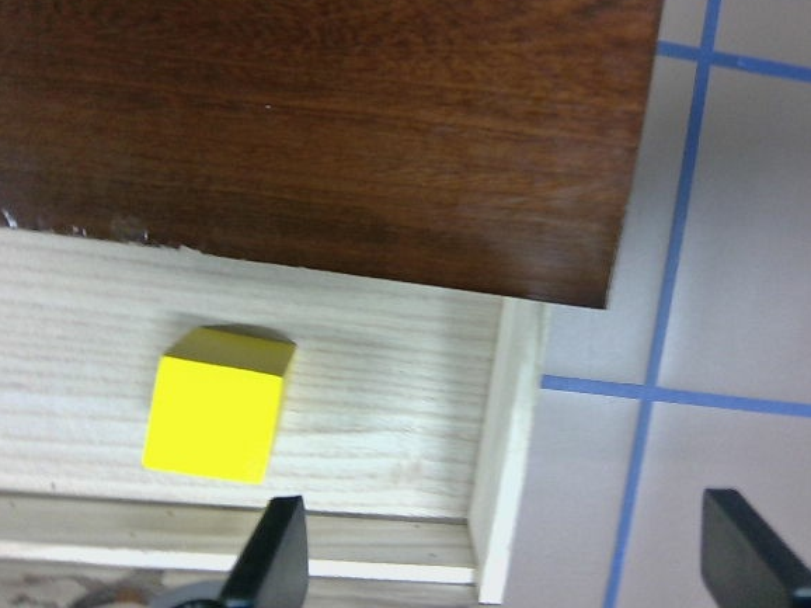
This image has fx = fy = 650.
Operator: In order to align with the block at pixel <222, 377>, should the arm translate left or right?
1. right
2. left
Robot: 2.
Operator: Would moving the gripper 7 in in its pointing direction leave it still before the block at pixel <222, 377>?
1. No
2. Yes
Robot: 1.
